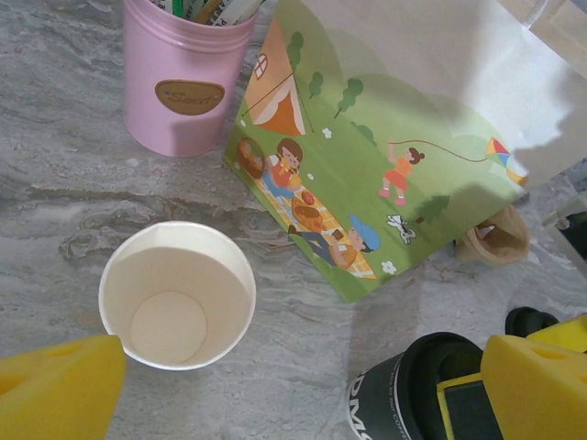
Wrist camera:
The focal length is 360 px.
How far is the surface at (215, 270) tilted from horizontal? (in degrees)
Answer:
89 deg.
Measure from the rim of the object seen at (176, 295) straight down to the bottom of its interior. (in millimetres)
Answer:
105 mm.
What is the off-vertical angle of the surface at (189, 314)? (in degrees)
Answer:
87 deg.
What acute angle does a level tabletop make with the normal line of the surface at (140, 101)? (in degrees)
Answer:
0 deg.
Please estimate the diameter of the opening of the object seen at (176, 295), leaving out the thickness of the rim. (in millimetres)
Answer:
79 mm.
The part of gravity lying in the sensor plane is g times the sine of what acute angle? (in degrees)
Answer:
36 deg.
